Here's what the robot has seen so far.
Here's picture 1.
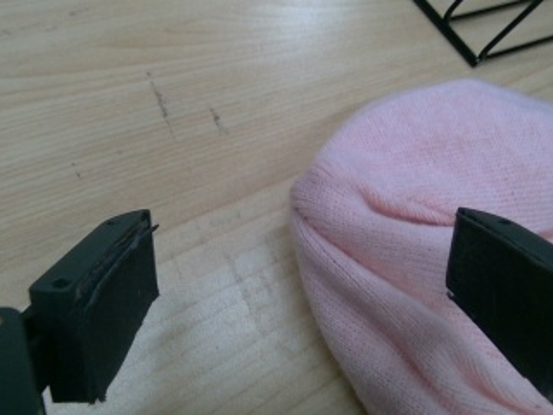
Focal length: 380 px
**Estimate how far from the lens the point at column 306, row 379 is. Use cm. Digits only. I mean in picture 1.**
12.8

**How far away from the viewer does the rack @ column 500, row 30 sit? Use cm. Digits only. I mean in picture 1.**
23.3

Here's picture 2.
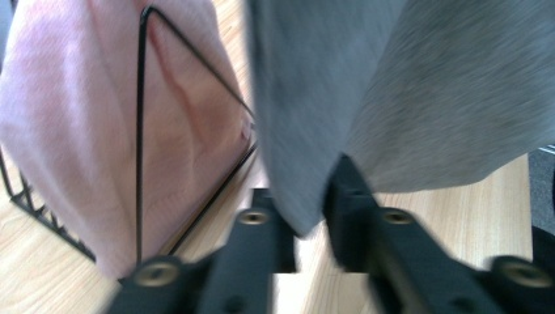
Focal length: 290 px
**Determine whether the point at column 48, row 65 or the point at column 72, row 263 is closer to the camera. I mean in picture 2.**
point at column 48, row 65

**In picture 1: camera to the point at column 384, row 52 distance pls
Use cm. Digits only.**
20.9

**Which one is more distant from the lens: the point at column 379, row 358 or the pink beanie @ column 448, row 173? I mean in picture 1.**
pink beanie @ column 448, row 173

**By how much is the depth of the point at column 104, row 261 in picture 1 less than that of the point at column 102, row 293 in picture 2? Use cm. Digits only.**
14.6

